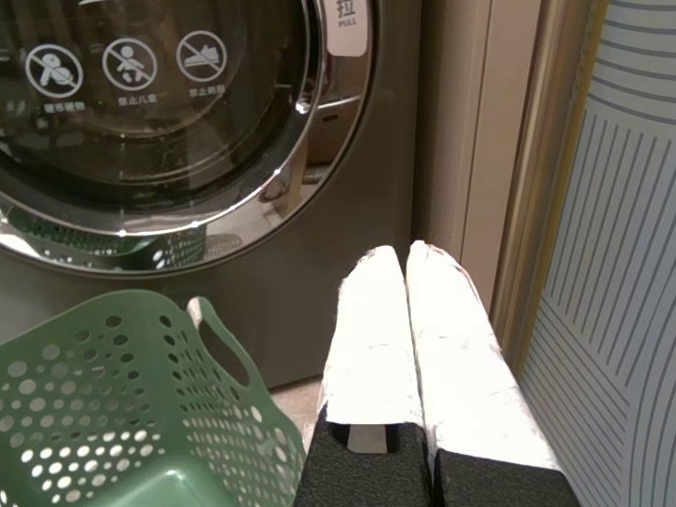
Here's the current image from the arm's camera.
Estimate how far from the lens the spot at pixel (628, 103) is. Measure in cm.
36.1
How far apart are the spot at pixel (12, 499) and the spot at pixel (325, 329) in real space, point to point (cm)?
46.5
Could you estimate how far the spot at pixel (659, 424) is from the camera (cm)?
39.0
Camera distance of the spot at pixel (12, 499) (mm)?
690
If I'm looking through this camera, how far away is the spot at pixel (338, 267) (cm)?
86.7
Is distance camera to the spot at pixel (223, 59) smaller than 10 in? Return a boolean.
false
